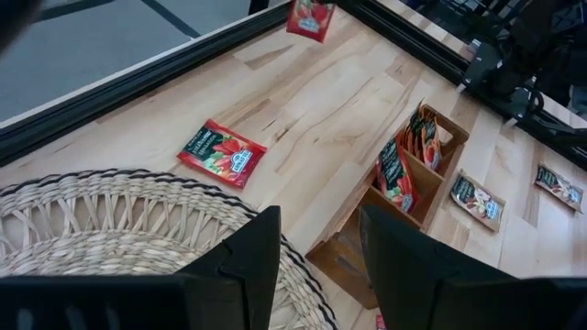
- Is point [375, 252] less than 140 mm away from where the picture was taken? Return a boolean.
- true
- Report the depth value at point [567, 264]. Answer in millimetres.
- 383 mm
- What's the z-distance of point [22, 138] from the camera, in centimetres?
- 25.8 cm
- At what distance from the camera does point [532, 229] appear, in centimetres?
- 40.0 cm
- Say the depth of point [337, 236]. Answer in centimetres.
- 24.2 cm
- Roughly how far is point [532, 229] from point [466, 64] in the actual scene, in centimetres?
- 32.8 cm
